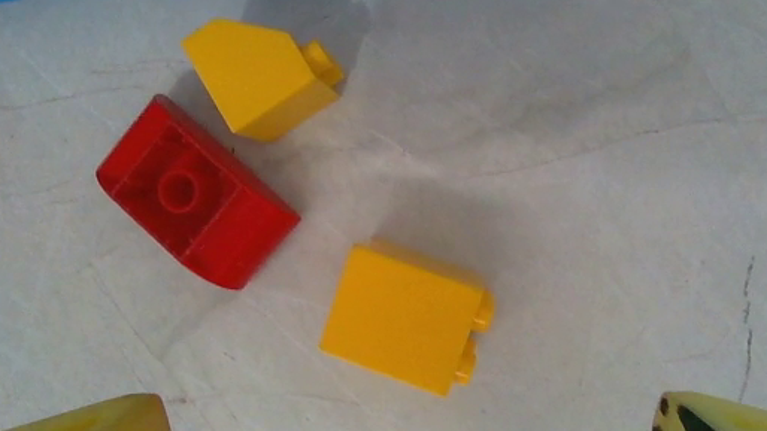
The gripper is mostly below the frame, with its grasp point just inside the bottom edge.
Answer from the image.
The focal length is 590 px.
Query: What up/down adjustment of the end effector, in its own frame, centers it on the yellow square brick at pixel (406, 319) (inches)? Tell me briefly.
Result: Move 1.1 in down.
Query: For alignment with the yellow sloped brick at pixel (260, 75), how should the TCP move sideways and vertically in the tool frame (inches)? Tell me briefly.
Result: Go 1.6 in to the left and 1.3 in up.
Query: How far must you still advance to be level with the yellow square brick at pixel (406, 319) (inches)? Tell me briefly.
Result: The yellow square brick at pixel (406, 319): 2.5 in.
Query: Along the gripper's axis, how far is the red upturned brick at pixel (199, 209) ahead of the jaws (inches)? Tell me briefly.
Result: Estimated 3.6 in.
